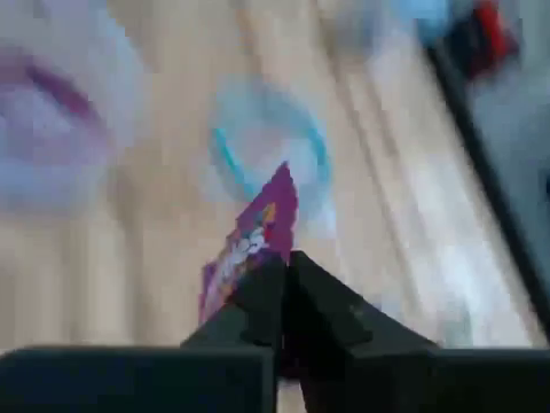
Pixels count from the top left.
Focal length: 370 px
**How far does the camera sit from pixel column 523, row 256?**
Approximately 45.9 centimeters.

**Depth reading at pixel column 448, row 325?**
About 34.1 centimeters.

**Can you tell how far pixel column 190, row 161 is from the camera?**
Its depth is about 28.3 centimeters.

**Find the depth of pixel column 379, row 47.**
The depth is 52.1 centimeters.

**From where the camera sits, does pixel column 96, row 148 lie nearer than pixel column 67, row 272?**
no

